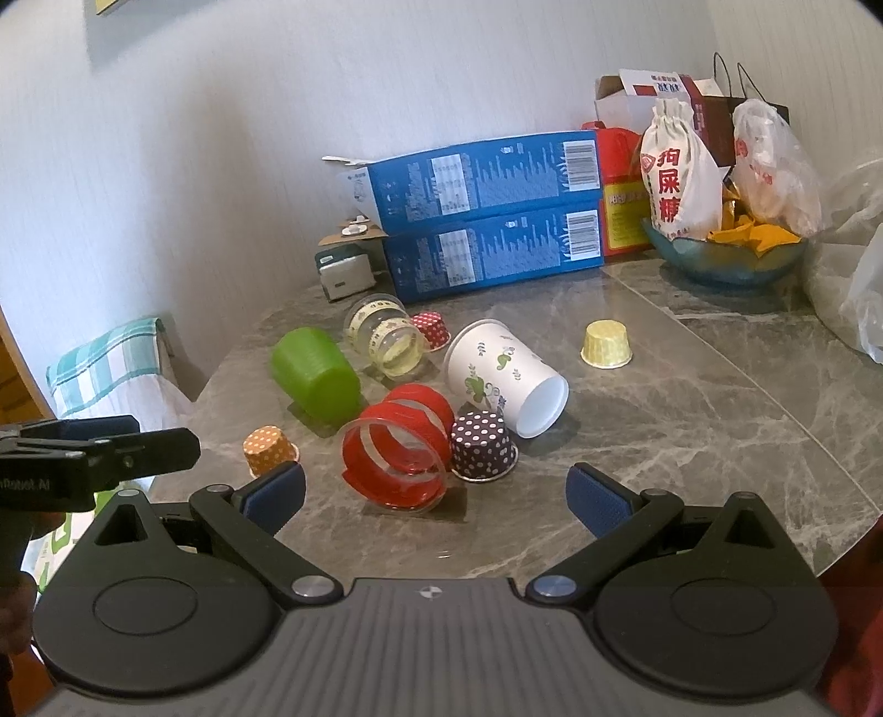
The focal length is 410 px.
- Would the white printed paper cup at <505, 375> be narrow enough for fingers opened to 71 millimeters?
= Yes.
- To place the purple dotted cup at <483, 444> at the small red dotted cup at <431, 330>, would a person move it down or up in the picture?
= up
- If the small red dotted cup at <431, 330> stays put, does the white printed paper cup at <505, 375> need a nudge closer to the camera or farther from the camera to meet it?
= farther
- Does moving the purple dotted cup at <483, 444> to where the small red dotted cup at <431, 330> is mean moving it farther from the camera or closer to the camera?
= farther
